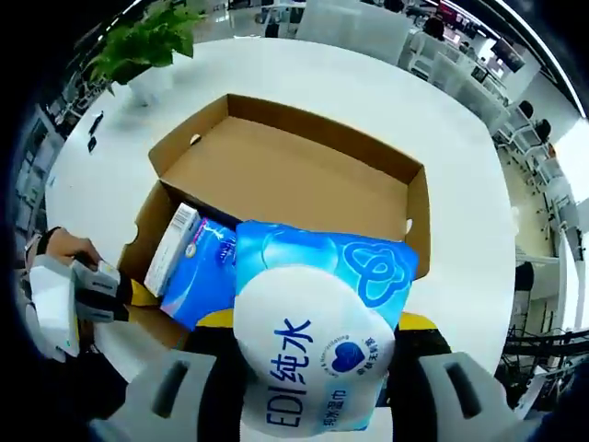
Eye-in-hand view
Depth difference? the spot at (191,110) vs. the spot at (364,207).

roughly 5.4in

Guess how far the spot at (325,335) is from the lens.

roughly 2.7in

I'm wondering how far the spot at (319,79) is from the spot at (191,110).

roughly 13.2in

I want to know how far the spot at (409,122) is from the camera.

roughly 14.8in

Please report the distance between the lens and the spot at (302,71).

roughly 16.4in

